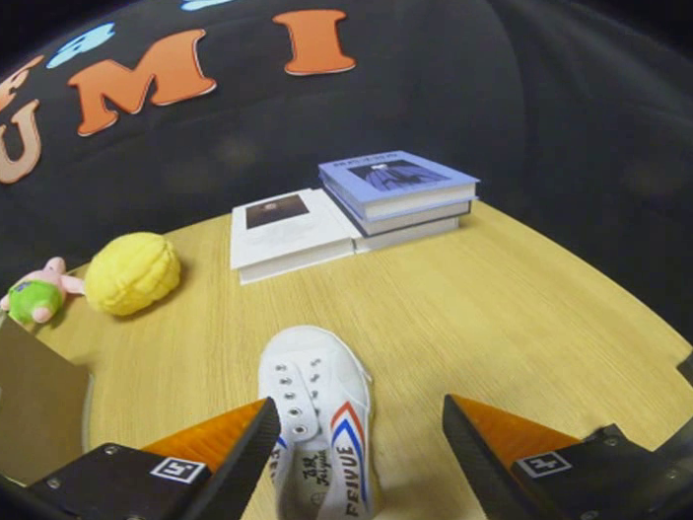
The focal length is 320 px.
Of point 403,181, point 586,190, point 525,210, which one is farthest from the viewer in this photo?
point 525,210

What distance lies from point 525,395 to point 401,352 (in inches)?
4.83

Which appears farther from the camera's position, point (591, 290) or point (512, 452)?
point (591, 290)

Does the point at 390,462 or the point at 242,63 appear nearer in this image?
the point at 390,462

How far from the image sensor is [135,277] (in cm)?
35.9

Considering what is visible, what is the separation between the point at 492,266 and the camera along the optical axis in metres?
0.377

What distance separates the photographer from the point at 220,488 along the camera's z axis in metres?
0.065

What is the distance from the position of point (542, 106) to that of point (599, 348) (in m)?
0.831

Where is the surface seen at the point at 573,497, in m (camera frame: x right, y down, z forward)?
(0.054, 0.063, 0.041)

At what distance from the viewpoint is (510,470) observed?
6.6 cm

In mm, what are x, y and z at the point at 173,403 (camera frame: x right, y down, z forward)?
(-176, 156, 257)

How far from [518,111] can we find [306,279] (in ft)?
2.973

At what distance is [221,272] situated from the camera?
0.459 metres

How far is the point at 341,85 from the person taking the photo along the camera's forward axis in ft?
2.202

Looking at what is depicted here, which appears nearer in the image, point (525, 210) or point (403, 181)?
point (403, 181)

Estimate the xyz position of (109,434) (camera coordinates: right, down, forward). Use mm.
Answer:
(-254, 197, 220)

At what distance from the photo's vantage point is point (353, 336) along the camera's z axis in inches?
12.16

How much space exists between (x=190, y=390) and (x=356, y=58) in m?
0.812

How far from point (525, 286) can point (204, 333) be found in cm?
38.1

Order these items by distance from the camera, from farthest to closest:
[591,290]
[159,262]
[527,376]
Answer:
[159,262]
[591,290]
[527,376]

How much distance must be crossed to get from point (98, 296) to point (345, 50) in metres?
0.756

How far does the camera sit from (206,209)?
0.758 m

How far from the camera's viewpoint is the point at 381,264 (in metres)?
0.412
